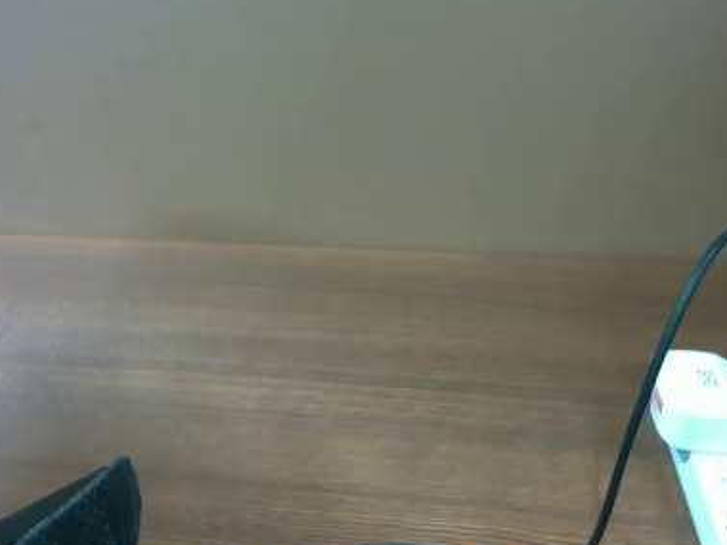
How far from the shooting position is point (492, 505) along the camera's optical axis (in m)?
0.330

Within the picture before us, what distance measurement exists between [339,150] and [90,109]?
250 mm

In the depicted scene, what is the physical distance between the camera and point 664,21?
51.2cm

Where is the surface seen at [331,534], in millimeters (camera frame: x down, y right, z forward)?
(134, -15, 322)

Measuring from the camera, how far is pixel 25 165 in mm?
689

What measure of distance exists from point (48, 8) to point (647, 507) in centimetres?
64.7

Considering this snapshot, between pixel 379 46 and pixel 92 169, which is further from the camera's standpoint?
pixel 92 169

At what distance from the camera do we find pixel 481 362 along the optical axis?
1.494 feet

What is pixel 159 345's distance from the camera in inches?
19.67

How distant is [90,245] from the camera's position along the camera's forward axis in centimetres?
68.8

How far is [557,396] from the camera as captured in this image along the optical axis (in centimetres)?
41.1

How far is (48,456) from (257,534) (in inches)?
5.90

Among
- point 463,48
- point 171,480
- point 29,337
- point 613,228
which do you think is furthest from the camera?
point 613,228

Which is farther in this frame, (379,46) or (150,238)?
(150,238)

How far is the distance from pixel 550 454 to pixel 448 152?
0.330 meters

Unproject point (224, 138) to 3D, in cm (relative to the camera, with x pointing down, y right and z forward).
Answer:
(-13.3, -13.5, 63.6)

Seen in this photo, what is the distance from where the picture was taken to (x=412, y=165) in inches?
24.10

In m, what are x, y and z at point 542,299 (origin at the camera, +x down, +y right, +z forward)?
(0.024, 0.160, 0.538)

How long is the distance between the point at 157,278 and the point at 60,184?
180 millimetres

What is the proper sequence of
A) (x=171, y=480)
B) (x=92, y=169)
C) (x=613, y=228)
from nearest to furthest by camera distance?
(x=171, y=480) → (x=613, y=228) → (x=92, y=169)

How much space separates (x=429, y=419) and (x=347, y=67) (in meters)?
0.344

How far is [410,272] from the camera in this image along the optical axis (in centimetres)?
59.8

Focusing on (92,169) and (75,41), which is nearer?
(75,41)
